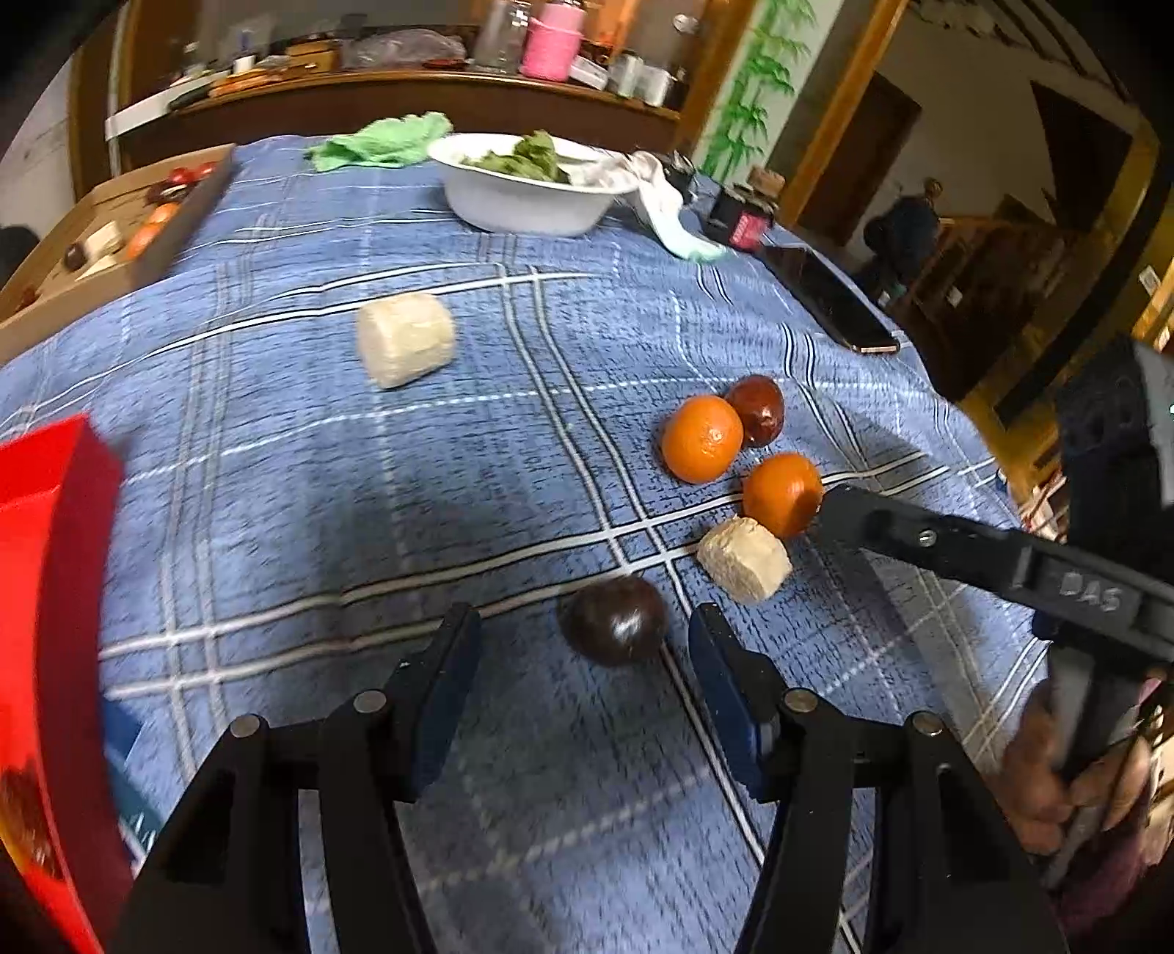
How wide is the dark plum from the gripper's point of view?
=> roughly 3.1 centimeters
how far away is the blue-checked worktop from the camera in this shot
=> Roughly 12.8 centimeters from the viewpoint.
